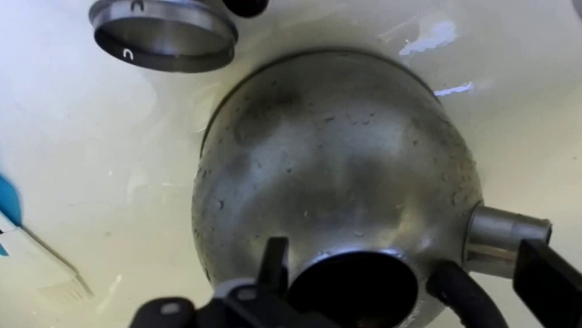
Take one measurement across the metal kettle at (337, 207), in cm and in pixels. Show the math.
Real size ≈ 18.2 cm
Edge pixels: (232, 89), (434, 317)
Size in pixels = √((434 - 232)² + (317 - 89)²) = 305 px
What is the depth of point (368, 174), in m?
0.20
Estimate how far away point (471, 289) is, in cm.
19.1
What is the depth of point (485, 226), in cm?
22.0
